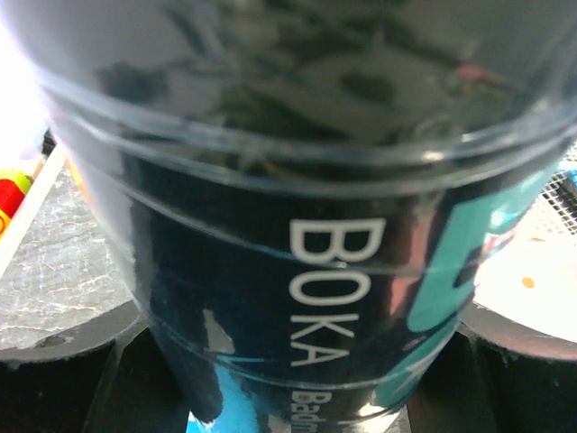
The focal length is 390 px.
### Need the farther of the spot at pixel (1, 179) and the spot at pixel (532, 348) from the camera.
The spot at pixel (1, 179).

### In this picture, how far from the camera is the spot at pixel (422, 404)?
9.9 centimeters.

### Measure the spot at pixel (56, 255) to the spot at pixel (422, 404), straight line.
43.1 centimeters.

